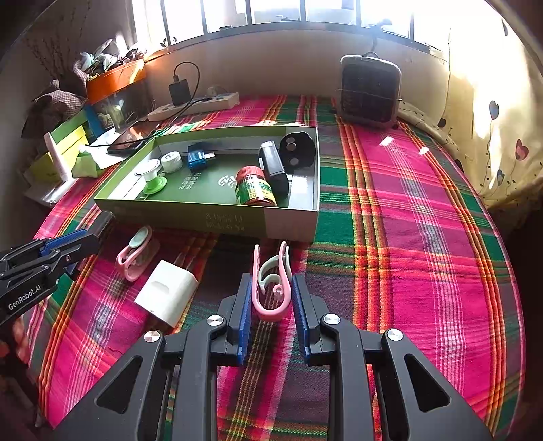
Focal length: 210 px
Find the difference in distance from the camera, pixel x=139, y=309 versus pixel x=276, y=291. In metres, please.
0.020
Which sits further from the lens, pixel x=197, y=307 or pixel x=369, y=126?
pixel x=369, y=126
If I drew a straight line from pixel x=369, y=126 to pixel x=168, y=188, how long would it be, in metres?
0.347
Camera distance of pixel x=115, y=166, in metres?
0.305
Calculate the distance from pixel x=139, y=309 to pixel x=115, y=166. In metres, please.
0.315
